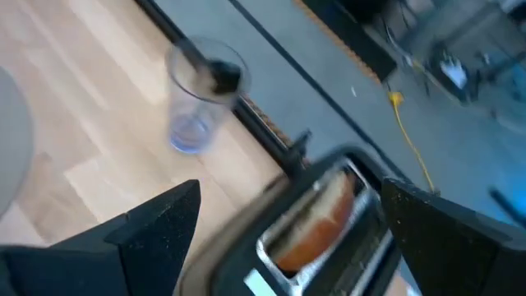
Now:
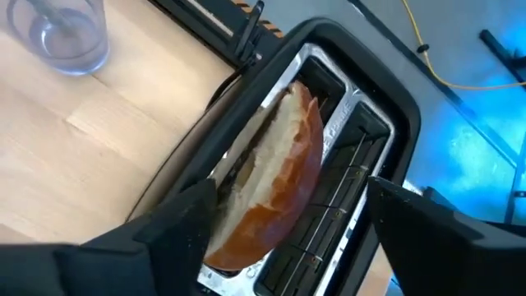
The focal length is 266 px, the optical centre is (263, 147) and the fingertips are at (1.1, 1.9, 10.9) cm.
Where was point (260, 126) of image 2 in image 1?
[311, 197]
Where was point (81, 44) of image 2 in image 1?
[196, 136]
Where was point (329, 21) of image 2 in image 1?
[359, 146]
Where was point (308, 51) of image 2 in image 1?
[344, 161]
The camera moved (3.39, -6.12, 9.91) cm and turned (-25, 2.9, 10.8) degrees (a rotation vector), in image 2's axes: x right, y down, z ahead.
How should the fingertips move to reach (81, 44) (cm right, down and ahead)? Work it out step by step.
Match in image 1: (196, 136)
Lens distortion: small
Without the rotation = (196, 136) rotated by (25, -2.9, -10.8) degrees = (160, 26)
Parallax in x = 160 - 81 = 79 px
Pixels from centre = 160 - 263 = -103 px
Depth = (focal length * move right - pixels from centre * move ahead) / parallax = (266 * 3.39 - (-103) * 9.91) / 79 = (901.74 - (-1020.73)) / 79 = 1922.47 / 79 = 24.3 cm
Right of the camera: about -16.8 cm
Down from the camera: about -9.5 cm
From the fingertips = (right, down, depth) - fingertips = (-16.8, -9.5, 24.3) - (1.1, 1.9, 10.9) = (-17.9, -11.4, 13.4) cm
Would the fingertips close on that exact spot? no
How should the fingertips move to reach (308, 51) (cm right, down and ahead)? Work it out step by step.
Match in image 1: (344, 161)
Lens distortion: small
Without the rotation = (344, 161) rotated by (25, -2.9, -10.8) degrees = (326, 25)
Parallax in y = 25 - 51 = -26 px
Pixels from centre = 25 - 147 = -122 px
Depth = (focal length * move down - pixels from centre * move ahead) / parallax = (266 * (-6.12) - (-122) * 9.91) / (-26) = (-1627.92 - (-1209.02)) / (-26) = -418.9 / (-26) = 16.1 cm
Right of the camera = (x - centre x) * depth / focal length = (308 - 263) * 16.1 / 266 = 2.7 cm
Down from the camera = (y - centre y) * depth / focal length = (51 - 147) * 16.1 / 266 = -5.8 cm
From the fingertips = (right, down, depth) - fingertips = (2.7, -5.8, 16.1) - (1.1, 1.9, 10.9) = (1.6, -7.7, 5.2) cm
Would the fingertips close on that exact spot? no
